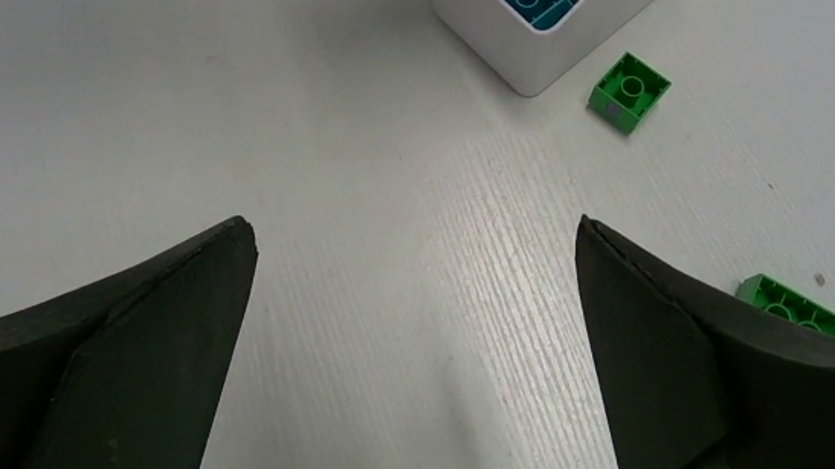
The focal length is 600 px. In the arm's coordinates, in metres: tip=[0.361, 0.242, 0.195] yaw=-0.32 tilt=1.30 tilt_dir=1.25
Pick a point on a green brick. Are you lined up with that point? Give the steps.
Green brick: at (760, 291)
Where the gripper would land, going straight down: (424, 335)
Error right in the image ≈ 0.171 m
Error up in the image ≈ 0.020 m
Image right, in the arm's axes = (cos(yaw), sin(yaw)) = (cos(-0.32), sin(-0.32)) = (0.949, -0.315)
Image up, in the arm's axes = (-sin(yaw), cos(yaw)) = (0.315, 0.949)
Move = error right × image right + error up × image up = 0.171 × (0.949, -0.315) + 0.020 × (0.315, 0.949) = (0.169, -0.035) m
Goal = tip + move = (0.361, 0.242) + (0.169, -0.035) = (0.530, 0.207) m
Length of the move = √(0.169² + (-0.035)²) = 0.173 m
Lined up (within 0.02 m)? 0.173 ≥ 0.02, so no
